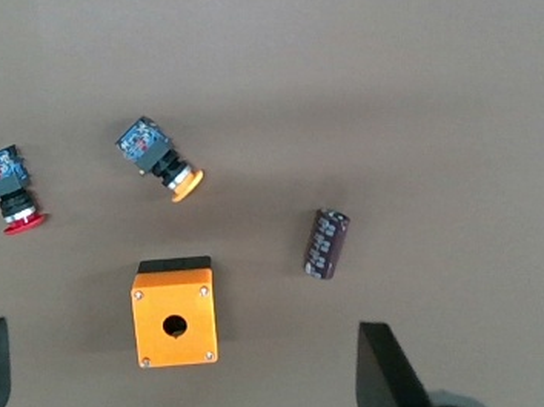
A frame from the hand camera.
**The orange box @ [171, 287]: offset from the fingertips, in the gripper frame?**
Left: 3.6 cm, down: 12.9 cm, forward: 34.9 cm.

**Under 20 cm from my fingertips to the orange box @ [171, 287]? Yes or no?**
No.

